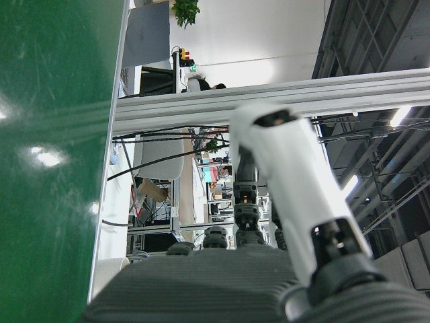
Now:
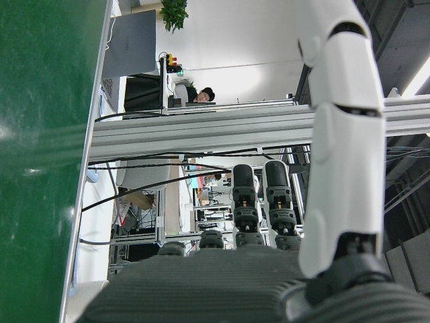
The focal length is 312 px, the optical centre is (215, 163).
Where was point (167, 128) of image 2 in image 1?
[183, 103]
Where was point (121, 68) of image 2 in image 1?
[137, 57]
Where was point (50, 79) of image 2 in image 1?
[83, 43]
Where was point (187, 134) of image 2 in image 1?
[202, 108]
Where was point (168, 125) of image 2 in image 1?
[184, 100]
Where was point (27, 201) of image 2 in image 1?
[67, 142]
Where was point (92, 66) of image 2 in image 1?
[115, 41]
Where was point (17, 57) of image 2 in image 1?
[58, 18]
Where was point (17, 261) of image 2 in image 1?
[61, 189]
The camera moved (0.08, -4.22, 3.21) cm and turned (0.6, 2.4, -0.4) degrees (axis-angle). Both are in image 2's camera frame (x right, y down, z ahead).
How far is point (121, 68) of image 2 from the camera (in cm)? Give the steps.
Match in image 1: (137, 57)
Lens distortion: small
Without the rotation = (137, 57) rotated by (-0.6, -2.4, 0.4) degrees = (124, 59)
Shift in y = 59 - 68 = -9 px, too small to triangulate
Depth ≈ 114.8 cm
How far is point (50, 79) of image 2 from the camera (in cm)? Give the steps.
Match in image 1: (83, 43)
Lens distortion: small
Without the rotation = (83, 43) rotated by (-0.6, -2.4, 0.4) degrees = (69, 44)
Shift in y = 44 - 79 = -35 px
Pixels from centre = 44 - 163 = -119 px
Depth = (focal length · move down - pixels from centre · move ahead) / shift = (312 · (-4.22) - (-119) · 3.21) / (-35) = (-1316.64 - (-381.99)) / (-35) = -934.65 / (-35) = 26.7 cm
